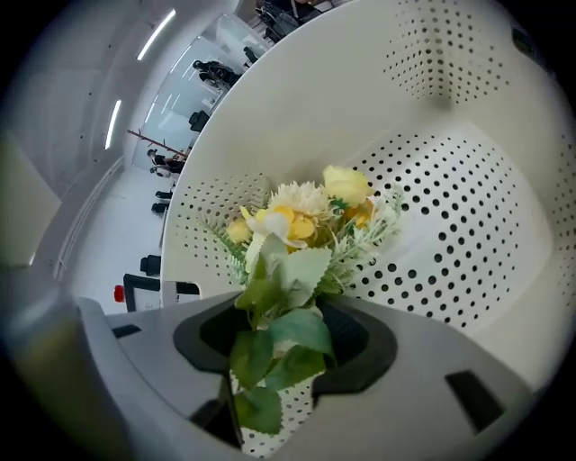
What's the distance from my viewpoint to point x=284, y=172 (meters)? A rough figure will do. Approximately 0.14 meters.
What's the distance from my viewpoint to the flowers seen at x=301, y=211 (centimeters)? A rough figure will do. Approximately 11 centimeters.
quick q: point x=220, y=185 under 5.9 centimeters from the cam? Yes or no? No.
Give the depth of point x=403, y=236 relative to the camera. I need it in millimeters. Approximately 107 millimeters.
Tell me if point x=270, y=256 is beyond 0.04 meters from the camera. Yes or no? Yes.
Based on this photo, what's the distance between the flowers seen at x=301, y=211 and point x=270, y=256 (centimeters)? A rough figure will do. Approximately 4 centimeters.
